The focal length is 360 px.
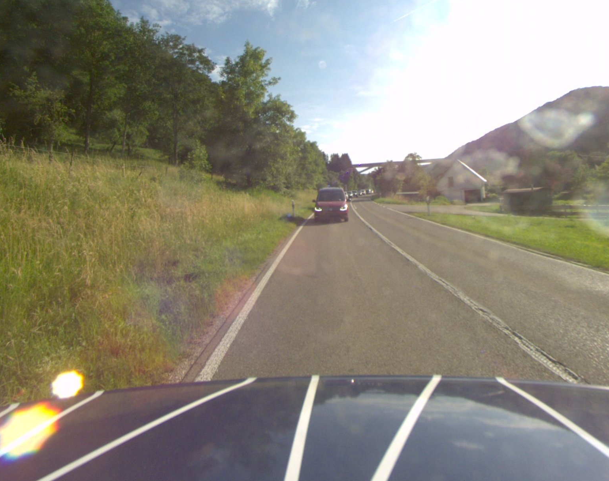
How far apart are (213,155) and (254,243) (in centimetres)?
1918

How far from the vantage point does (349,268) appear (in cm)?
779

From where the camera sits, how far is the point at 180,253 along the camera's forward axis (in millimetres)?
8949

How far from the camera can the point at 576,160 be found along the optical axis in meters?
73.7

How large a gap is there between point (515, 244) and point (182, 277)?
867 centimetres

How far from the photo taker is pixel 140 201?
12012mm

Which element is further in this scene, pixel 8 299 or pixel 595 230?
pixel 595 230

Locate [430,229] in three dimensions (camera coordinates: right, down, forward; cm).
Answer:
(502, -46, 1412)

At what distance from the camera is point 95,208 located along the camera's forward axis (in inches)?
379

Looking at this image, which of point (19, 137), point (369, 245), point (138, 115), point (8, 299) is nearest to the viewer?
point (8, 299)

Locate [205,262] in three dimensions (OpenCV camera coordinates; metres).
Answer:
(-2.42, 0.51, 9.08)

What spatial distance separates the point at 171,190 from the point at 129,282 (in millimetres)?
9770

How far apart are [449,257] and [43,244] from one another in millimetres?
8217

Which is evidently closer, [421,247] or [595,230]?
[421,247]

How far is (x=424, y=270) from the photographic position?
7350mm

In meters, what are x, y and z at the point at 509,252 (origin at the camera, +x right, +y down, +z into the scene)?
(5.13, 0.27, 8.90)

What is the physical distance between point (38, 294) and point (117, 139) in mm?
51631

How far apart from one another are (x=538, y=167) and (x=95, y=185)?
70.4 meters

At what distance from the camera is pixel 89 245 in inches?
296

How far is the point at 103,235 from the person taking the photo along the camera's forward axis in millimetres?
8054

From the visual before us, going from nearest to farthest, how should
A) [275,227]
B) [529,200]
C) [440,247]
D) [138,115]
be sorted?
1. [440,247]
2. [275,227]
3. [529,200]
4. [138,115]

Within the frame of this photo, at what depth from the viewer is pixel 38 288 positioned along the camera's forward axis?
209 inches

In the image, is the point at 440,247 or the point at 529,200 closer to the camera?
the point at 440,247
